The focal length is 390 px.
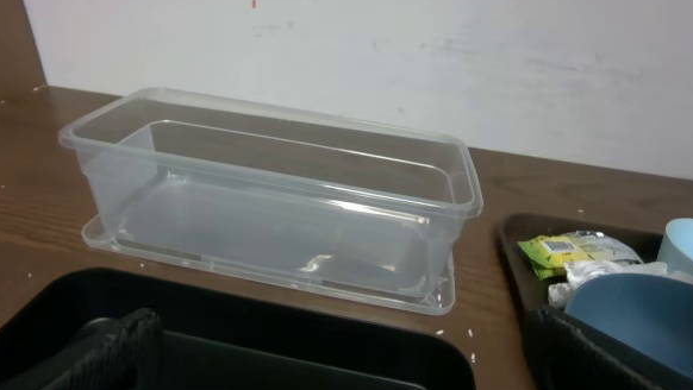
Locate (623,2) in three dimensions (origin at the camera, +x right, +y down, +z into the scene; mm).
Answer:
(357, -248, 496)

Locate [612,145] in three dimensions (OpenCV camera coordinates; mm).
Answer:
(408, -76, 594)

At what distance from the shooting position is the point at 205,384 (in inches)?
9.56

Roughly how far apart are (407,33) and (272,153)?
0.278 metres

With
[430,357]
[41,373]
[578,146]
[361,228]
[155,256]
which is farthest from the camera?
[578,146]

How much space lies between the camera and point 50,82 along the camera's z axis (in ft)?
2.056

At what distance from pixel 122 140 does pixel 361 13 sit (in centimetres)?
35.0

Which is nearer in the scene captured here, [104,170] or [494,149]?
[104,170]

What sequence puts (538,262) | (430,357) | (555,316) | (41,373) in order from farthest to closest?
1. (538,262)
2. (430,357)
3. (555,316)
4. (41,373)

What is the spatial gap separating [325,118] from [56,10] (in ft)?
1.617

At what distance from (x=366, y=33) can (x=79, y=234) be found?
423mm

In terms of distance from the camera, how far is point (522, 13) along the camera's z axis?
0.510 metres

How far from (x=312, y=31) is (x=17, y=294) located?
0.448m

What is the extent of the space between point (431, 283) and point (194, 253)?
0.202m

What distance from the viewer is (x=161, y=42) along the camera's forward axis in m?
0.572

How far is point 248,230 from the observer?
1.026 feet

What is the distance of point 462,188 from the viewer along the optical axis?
0.310m

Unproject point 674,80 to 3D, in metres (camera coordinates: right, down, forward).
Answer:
(0.458, -0.161, 0.540)

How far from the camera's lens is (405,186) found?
395 millimetres

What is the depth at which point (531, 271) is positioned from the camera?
37.0cm

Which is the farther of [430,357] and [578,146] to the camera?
[578,146]

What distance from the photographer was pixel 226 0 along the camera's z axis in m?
0.533
